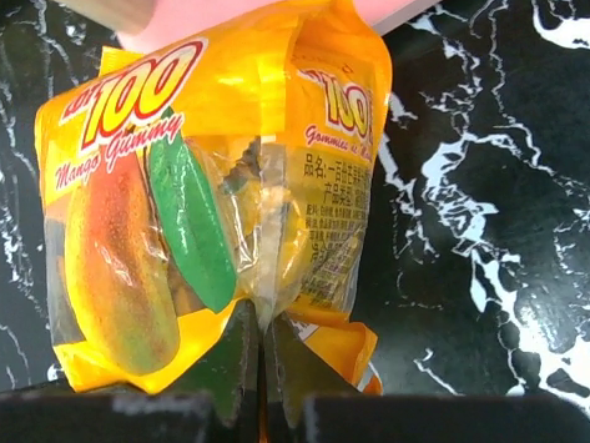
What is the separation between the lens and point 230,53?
5.00 inches

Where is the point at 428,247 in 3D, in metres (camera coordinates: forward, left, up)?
(0.253, -0.068, -0.014)

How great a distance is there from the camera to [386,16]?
0.242m

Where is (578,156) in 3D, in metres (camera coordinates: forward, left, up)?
(0.229, -0.128, 0.029)

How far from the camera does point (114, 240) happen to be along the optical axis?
0.141m

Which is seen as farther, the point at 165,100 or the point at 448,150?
the point at 448,150

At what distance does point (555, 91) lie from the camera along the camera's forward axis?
23.3 centimetres

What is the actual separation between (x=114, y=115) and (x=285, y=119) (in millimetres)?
59

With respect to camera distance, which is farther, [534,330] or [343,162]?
[534,330]

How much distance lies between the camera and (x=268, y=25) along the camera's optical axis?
0.415 ft

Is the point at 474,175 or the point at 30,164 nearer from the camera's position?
the point at 474,175

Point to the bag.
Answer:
(201,169)

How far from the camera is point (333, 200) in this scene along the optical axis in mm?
128

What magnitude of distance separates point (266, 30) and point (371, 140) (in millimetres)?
43

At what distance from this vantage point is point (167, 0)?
283mm

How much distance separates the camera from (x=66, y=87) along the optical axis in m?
0.354

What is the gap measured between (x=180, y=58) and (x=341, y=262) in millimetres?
73

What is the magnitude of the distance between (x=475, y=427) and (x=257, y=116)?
3.81 inches
